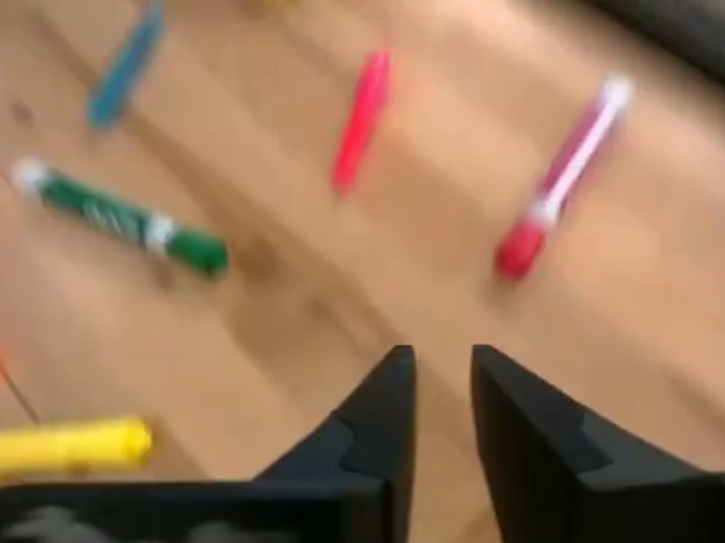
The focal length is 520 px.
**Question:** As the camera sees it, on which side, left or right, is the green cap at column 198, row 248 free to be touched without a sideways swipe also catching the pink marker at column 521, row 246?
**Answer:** Left

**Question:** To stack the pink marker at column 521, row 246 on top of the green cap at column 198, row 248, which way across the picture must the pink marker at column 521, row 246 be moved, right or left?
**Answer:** Left

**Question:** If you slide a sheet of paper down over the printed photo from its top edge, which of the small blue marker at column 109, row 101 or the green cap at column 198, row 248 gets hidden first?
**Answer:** The small blue marker

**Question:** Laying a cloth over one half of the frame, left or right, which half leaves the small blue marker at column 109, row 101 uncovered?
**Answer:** Right

